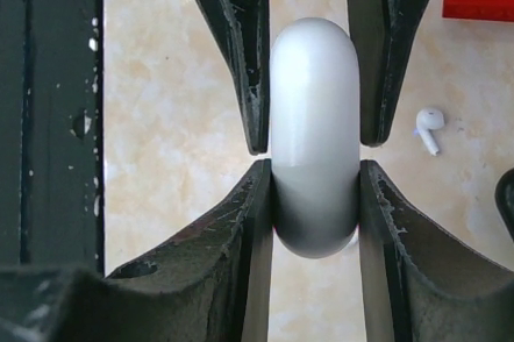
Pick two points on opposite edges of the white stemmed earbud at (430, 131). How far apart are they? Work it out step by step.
Real size ≈ 3.0 cm
Edge pixels: (430, 108), (430, 154)
Size in the image = 154 - 108 = 46 px
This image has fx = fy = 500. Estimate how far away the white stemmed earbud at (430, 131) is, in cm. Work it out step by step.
Depth = focal length × real size / size in the image = 500 × 3.0 / 46 = 32.6 cm
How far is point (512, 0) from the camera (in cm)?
31.2
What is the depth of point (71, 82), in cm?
39.3
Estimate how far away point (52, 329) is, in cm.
3.1
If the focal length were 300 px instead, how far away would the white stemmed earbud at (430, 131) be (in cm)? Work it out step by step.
Depth = focal length × real size / size in the image = 300 × 3.0 / 46 = 19.6 cm
